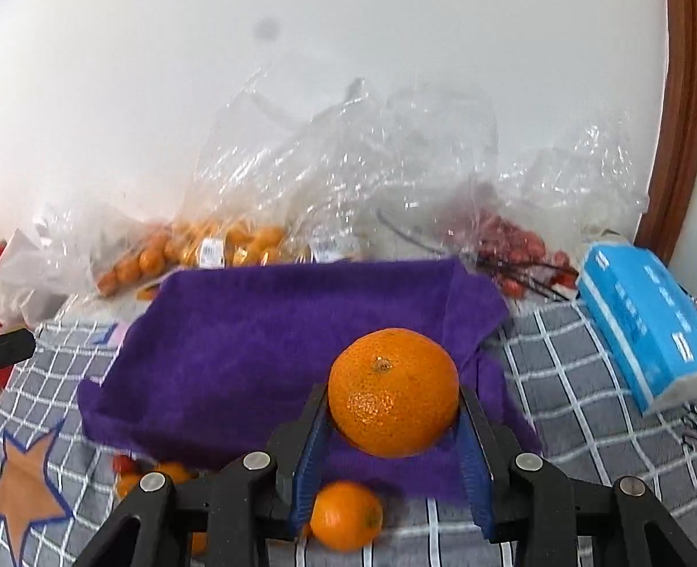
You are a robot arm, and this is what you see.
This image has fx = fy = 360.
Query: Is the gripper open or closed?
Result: The gripper is partly open, with its fingers on either side of an orange fruit.
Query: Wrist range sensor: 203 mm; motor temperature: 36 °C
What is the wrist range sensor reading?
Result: 203 mm
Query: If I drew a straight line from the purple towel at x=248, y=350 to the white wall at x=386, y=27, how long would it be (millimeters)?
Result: 392 mm
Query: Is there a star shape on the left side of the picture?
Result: Yes, there is.
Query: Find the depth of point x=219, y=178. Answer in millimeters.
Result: 410 mm
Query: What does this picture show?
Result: A gripper holds an orange fruit in front of a purple cloth on a grey checked cover, with clear plastic bags of fruit and a blue packet near a white wall.
